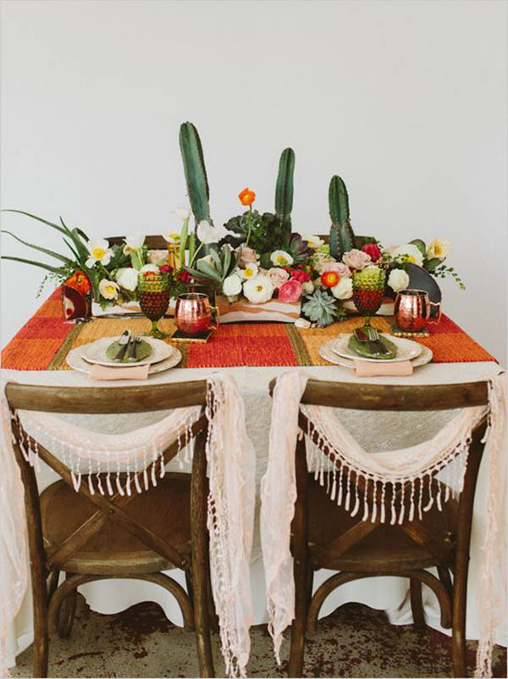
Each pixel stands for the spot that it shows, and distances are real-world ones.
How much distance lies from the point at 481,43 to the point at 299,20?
0.87m

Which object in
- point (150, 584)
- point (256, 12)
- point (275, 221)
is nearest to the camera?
point (150, 584)

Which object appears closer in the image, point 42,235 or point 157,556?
point 157,556

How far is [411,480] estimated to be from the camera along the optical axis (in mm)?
1412

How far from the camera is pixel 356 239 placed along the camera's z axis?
2.77 m

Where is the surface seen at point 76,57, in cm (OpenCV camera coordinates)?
(-82, -131, 339)

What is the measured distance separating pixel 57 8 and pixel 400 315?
237 cm

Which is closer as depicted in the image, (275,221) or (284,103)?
(275,221)

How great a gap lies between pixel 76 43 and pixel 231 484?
2670 millimetres

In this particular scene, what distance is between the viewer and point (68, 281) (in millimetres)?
2092

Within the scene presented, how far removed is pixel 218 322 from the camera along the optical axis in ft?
6.73

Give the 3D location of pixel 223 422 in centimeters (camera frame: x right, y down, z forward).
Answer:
(-6, 15, 135)

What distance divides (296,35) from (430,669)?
8.98 feet

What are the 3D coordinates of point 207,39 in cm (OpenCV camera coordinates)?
(-22, -139, 339)

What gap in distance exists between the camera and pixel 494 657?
1875 mm

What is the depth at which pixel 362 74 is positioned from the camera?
3.45m

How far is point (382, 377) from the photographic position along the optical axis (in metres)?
1.67

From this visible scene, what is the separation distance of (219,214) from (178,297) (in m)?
1.73

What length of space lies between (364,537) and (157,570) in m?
0.43

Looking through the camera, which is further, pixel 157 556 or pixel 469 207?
pixel 469 207

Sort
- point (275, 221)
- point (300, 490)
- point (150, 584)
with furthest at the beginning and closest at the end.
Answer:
point (275, 221) > point (150, 584) > point (300, 490)

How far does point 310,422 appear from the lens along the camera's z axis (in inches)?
51.9

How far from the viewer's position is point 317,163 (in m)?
3.55
